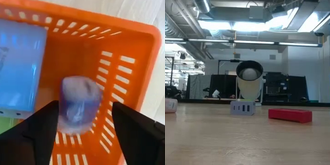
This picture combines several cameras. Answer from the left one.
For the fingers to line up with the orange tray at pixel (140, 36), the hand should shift 2.9 centimetres to the right.
